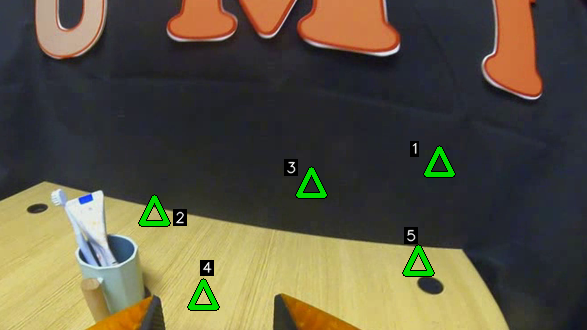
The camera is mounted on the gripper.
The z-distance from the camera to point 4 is three hundred sixty-seven millimetres.
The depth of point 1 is four hundred thirty-seven millimetres.
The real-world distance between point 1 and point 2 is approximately five hundred forty-nine millimetres.
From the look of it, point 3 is four hundred eighty-seven millimetres from the camera.
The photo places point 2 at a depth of five hundred fifty-three millimetres.
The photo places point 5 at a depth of five hundred sixteen millimetres.
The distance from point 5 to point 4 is four hundred eight millimetres.
